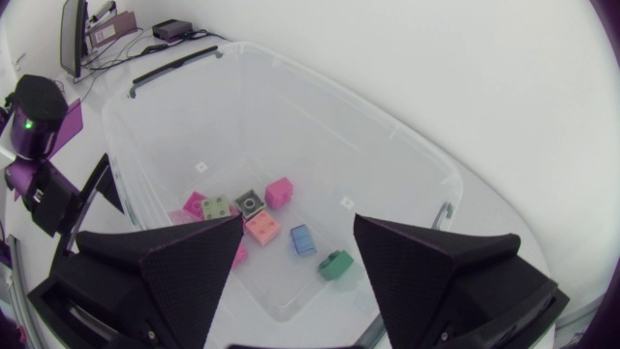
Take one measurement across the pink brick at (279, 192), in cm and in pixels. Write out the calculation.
Real size ≈ 4.0 cm
Edge pixels: (265, 200), (292, 187)
Size in the image = √((292 - 265)² + (200 - 187)²) = 30 px
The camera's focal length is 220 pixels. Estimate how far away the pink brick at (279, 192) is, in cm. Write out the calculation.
Distance from the camera = focal length · real size / size in the image = 220 · 4.0 / 30 = 29.3 cm
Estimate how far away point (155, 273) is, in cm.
4.3
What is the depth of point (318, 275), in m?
0.25
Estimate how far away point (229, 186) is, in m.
0.31
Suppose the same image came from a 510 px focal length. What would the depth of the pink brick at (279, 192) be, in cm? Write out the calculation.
Distance from the camera = focal length · real size / size in the image = 510 · 4.0 / 30 = 68.0 cm
